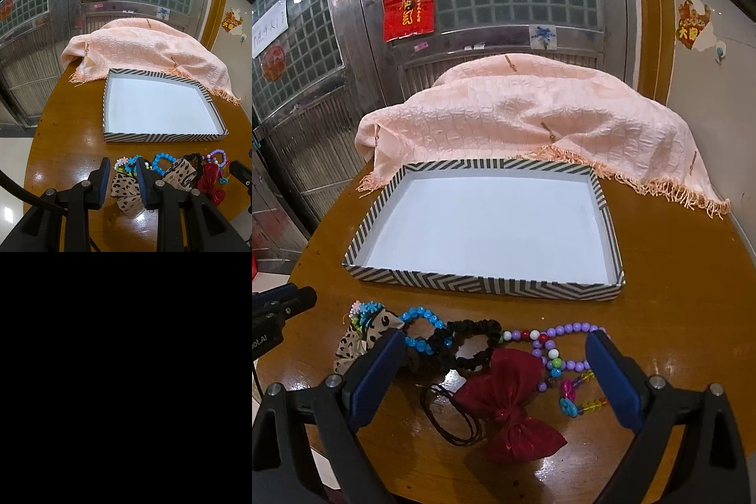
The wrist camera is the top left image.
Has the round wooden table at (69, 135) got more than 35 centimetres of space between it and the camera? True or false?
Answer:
false
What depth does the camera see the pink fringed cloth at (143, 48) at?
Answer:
35.6 centimetres
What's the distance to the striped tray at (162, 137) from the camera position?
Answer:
22.3 centimetres
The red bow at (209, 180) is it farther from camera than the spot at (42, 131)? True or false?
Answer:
false
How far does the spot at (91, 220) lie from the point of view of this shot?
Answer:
14.9 centimetres
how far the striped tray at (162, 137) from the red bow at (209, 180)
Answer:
14.1 centimetres
